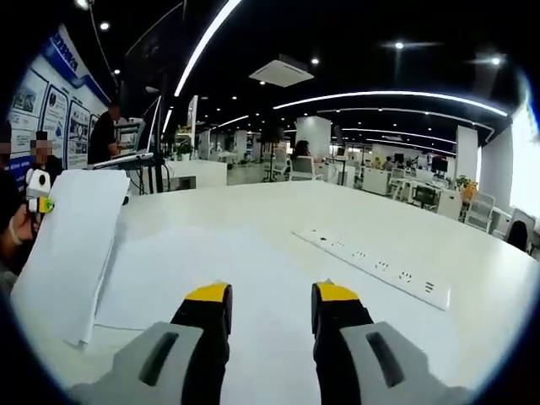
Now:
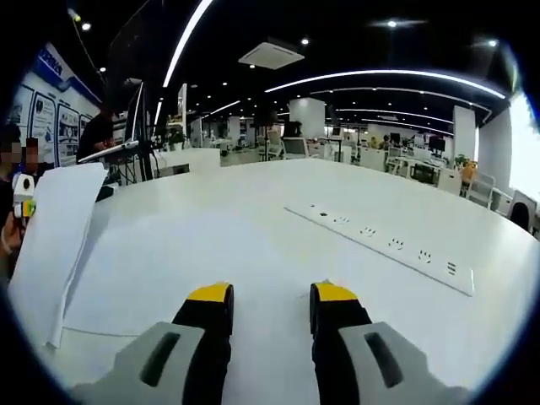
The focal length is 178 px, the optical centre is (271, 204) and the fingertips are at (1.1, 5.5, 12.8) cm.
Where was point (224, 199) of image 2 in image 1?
[236, 219]
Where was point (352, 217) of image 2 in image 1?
[347, 241]
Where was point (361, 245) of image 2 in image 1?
[352, 265]
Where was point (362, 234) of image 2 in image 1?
[354, 257]
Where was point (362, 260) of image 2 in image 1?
[351, 277]
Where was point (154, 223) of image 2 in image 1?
[169, 236]
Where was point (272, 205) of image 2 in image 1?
[279, 227]
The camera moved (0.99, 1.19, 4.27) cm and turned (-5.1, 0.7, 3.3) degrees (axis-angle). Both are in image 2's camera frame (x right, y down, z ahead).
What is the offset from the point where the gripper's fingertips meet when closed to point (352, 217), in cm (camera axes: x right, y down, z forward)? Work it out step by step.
Match in image 1: (347, 241)
Lens distortion: small
Corrected for the turn = (347, 241) rotated by (5.1, -0.7, -3.3) degrees = (345, 220)
Shift in x = 345 - 352 = -7 px, too small to triangulate
Depth: about 24.7 cm
Right of the camera: about 12.2 cm
Down from the camera: about 1.9 cm
Offset = (right, down, depth) - fingertips = (12.2, 1.9, 24.7) - (1.1, 5.5, 12.8) = (11.1, -3.6, 11.9) cm
Would closing now pinch that exact spot? no
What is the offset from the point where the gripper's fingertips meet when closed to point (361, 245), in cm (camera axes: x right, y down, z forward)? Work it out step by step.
Match in image 1: (352, 265)
Lens distortion: too large to triangulate
Depth: about 18.2 cm
Right of the camera: about 10.4 cm
Down from the camera: about 4.6 cm
Offset = (right, down, depth) - fingertips = (10.4, 4.6, 18.2) - (1.1, 5.5, 12.8) = (9.3, -0.9, 5.4) cm
Would closing now pinch that exact spot? no
